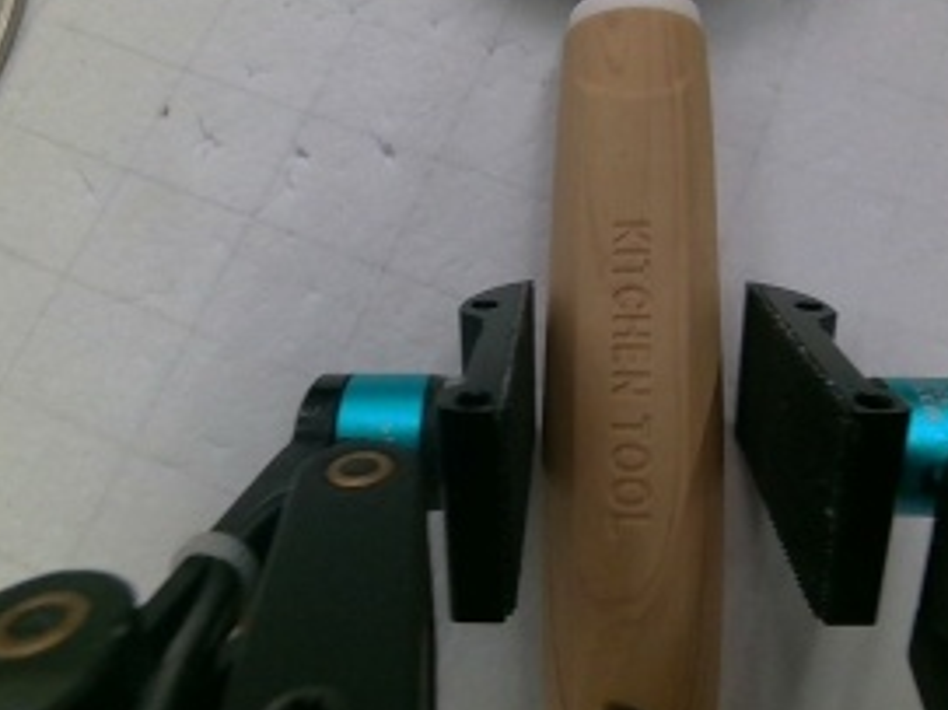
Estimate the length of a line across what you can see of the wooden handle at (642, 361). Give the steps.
Physical span: about 2.0 cm
Edges: (547, 361), (718, 361)
Span in pixels = 718 - 547 = 171 px
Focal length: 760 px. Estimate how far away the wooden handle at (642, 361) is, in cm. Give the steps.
Depth = focal length * physical span / span in pixels = 760 * 2.0 / 171 = 8.9 cm
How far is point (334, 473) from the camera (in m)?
0.066
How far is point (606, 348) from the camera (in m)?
0.087
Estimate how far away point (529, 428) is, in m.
0.087
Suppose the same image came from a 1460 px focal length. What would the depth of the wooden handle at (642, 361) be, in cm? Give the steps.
Depth = focal length * physical span / span in pixels = 1460 * 2.0 / 171 = 17.1 cm
